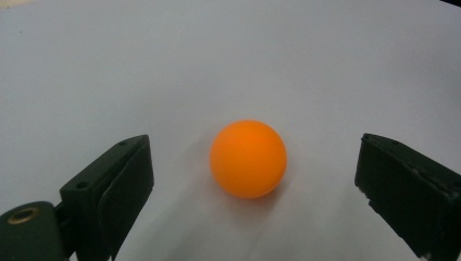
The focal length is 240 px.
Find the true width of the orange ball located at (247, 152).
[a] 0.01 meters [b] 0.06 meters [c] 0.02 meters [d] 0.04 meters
[d] 0.04 meters
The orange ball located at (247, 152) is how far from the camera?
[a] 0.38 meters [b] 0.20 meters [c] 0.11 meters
[c] 0.11 meters
